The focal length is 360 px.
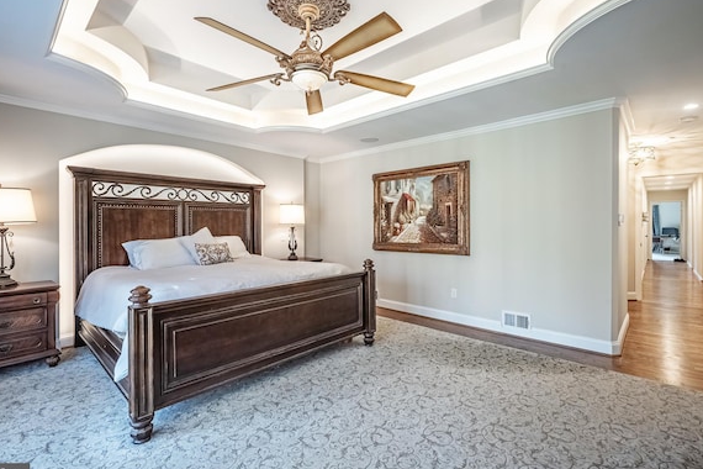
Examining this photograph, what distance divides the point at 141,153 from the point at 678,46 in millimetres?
5063

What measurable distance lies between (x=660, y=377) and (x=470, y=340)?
1.56 meters

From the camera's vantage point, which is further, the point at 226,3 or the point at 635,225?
the point at 635,225

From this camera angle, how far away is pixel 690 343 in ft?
12.9

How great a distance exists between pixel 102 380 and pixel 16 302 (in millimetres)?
1014

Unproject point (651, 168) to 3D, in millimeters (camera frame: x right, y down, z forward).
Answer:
(5800, -1288, 7101)

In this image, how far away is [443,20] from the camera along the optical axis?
2850 millimetres

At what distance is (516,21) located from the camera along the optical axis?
2.84 meters

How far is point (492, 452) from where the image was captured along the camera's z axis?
207 cm

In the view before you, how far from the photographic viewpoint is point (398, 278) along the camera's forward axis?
5.35 meters

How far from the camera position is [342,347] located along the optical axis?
3.75 meters

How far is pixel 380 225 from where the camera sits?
5439 mm

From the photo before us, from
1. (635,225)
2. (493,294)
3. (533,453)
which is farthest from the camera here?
(635,225)

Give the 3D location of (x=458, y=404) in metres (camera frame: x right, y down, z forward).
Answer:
(0.76, 1.21, 2.60)

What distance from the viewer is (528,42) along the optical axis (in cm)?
297

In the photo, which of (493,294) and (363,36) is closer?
(363,36)

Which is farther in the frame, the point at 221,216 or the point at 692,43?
the point at 221,216

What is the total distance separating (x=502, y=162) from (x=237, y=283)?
10.9 ft

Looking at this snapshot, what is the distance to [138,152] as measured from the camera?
4172 millimetres

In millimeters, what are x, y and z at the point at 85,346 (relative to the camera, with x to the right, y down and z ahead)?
(-2784, 1163, 3656)

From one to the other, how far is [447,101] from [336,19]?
1419 millimetres

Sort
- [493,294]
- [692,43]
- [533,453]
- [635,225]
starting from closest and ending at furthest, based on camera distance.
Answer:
[533,453] → [692,43] → [493,294] → [635,225]

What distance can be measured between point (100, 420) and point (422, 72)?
3.89m
